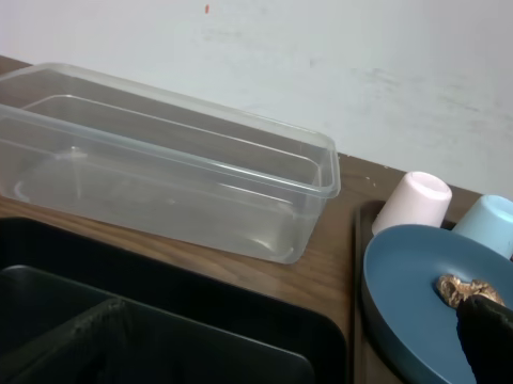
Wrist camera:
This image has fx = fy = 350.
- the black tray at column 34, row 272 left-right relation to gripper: left
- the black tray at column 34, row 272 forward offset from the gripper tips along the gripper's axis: 139 millimeters
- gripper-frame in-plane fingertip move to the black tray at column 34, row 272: 200 millimeters left, 99 millimeters down
